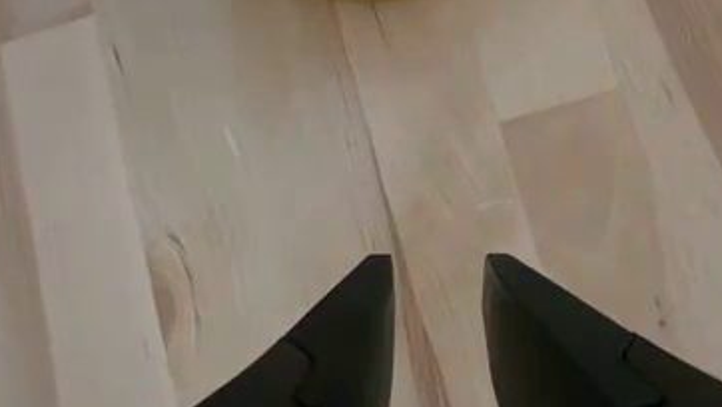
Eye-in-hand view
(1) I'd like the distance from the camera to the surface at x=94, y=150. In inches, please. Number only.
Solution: 9.8
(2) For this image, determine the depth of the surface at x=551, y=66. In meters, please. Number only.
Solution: 0.233
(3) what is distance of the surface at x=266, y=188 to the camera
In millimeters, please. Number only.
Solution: 240
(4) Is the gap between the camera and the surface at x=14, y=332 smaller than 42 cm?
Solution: Yep
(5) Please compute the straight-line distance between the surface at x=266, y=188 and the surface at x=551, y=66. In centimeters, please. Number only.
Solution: 11.4
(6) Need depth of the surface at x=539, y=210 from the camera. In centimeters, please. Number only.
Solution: 22.9
